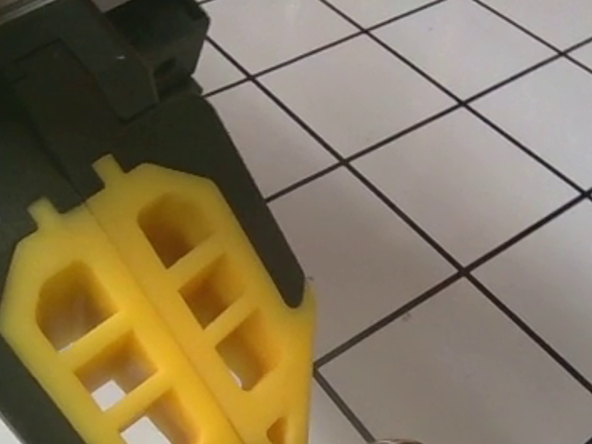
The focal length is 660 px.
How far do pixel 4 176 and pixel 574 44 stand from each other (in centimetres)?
48.1

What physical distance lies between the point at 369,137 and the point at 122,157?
0.324 metres

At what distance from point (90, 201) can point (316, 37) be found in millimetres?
410

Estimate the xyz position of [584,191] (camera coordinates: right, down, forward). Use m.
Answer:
(0.168, -0.018, 0.391)

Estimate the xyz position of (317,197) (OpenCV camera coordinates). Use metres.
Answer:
(0.012, -0.013, 0.378)

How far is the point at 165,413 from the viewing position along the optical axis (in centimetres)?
10.5

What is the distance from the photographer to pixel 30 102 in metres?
0.095

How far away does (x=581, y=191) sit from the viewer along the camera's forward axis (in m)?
0.392

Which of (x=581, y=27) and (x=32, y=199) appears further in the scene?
(x=581, y=27)

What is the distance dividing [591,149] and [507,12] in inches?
6.10

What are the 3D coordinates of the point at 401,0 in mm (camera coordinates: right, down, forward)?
(81, -170, 523)

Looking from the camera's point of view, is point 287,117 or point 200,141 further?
point 287,117

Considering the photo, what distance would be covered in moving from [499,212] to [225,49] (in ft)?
0.729

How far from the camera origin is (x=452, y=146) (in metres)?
0.412

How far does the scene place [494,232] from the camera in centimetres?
36.6

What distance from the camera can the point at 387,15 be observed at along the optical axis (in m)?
0.508

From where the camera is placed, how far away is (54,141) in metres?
0.096

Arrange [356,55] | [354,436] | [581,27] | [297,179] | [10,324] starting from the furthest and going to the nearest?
[581,27], [356,55], [297,179], [354,436], [10,324]

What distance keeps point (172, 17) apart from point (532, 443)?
24.0 cm

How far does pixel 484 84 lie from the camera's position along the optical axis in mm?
455

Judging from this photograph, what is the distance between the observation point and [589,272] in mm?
350

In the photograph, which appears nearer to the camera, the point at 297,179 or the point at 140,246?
the point at 140,246

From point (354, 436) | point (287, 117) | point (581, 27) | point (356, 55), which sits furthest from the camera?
point (581, 27)
